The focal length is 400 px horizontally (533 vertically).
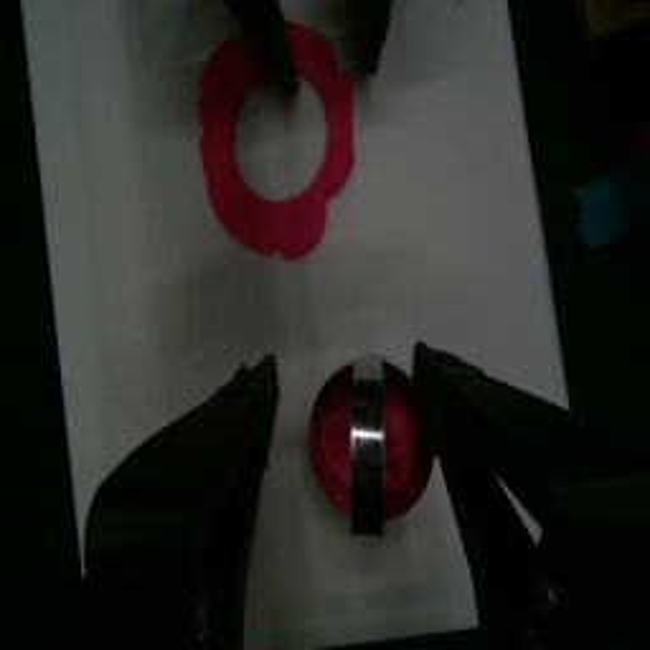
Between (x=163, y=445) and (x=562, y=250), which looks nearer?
(x=163, y=445)

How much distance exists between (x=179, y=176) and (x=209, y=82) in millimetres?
40

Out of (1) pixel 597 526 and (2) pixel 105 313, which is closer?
(1) pixel 597 526

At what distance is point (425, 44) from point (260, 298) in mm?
125

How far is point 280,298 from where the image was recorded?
198 mm

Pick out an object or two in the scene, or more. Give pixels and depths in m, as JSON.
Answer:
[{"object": "cutter", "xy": [369, 458], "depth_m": 0.133}]

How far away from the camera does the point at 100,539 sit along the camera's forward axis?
70 millimetres

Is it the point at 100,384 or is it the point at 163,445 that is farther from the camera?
the point at 100,384

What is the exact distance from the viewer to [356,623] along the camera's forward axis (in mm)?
190

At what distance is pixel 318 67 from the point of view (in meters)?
0.199

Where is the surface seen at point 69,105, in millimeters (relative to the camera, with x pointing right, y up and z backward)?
(-137, 89, -212)

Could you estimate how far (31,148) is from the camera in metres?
0.213

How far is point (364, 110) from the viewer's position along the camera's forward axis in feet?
0.645

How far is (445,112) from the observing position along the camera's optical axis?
193 mm

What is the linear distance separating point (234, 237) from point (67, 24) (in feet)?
0.427

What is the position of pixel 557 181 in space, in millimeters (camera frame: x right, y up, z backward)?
(110, 51, -187)

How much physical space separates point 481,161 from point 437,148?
2.1 centimetres

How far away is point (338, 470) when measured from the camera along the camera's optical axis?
0.182m
